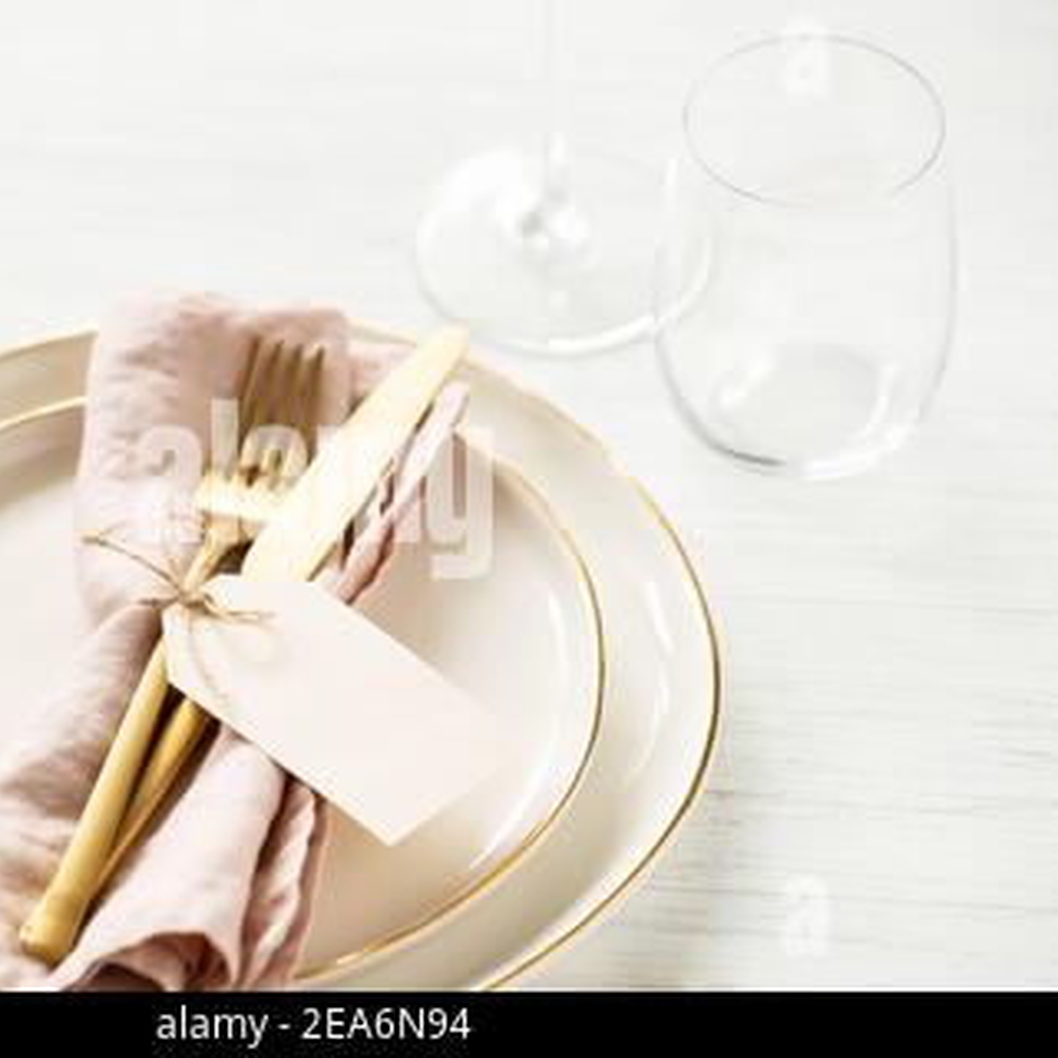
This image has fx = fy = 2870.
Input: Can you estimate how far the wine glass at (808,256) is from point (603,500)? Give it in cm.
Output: About 8.8cm
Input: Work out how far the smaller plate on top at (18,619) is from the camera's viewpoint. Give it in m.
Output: About 0.781m
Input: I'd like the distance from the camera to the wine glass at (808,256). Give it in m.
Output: About 0.797m
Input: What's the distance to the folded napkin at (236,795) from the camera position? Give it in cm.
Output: About 70.1cm
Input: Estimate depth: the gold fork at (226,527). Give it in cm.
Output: About 77.2cm
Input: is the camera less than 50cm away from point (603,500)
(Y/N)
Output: N
